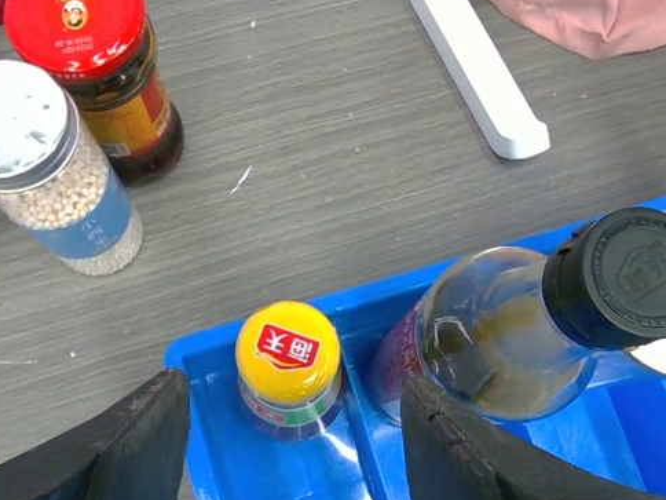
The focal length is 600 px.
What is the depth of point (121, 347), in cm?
38.1
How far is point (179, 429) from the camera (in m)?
0.135
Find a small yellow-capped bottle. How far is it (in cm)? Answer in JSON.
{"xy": [288, 354], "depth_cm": 18.7}
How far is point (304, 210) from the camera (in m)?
0.405
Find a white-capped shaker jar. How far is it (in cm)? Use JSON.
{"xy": [15, 123], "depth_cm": 25.1}
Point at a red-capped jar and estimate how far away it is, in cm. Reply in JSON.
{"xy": [74, 26], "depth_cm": 27.6}
